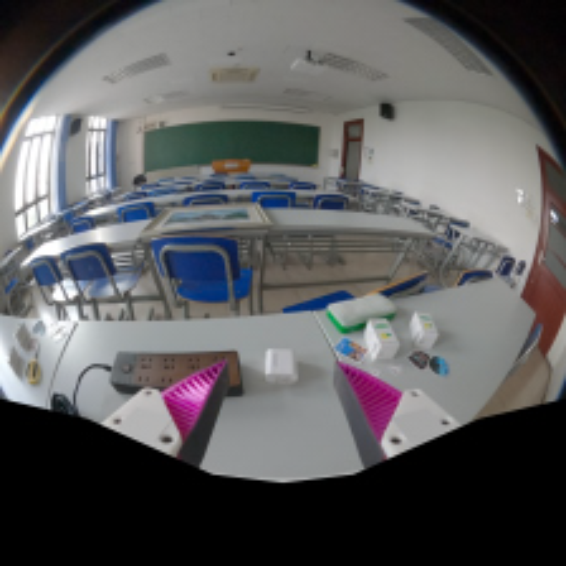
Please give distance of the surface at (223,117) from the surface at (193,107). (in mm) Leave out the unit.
1075

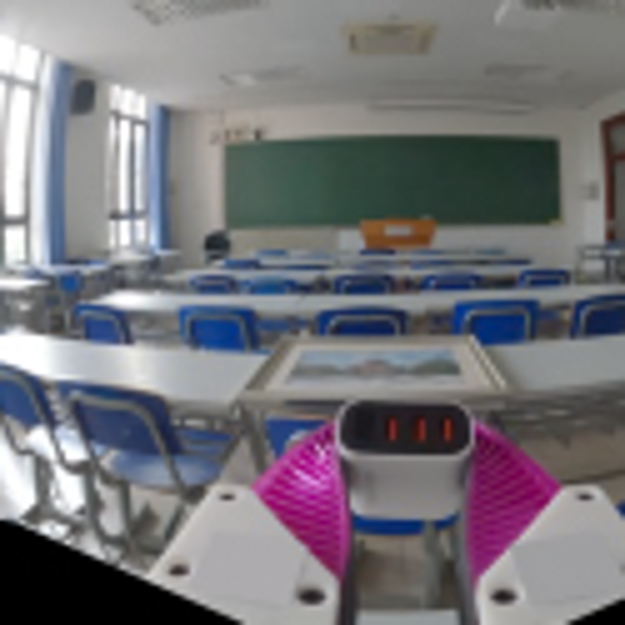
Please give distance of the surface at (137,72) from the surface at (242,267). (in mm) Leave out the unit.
3076

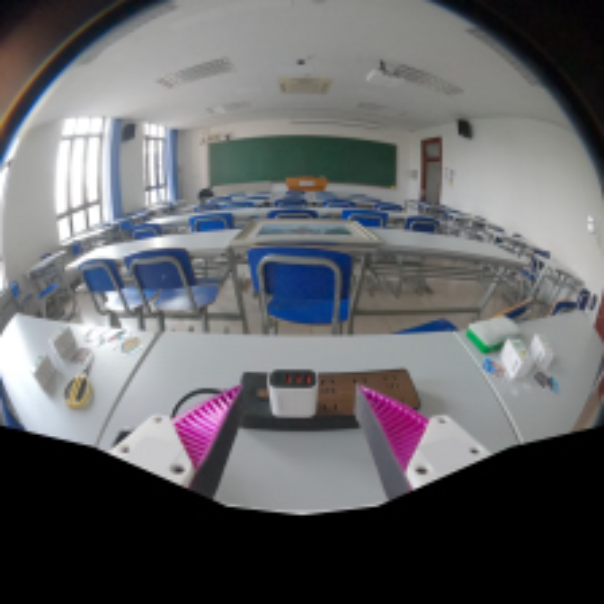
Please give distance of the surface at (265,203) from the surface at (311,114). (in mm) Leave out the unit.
4533

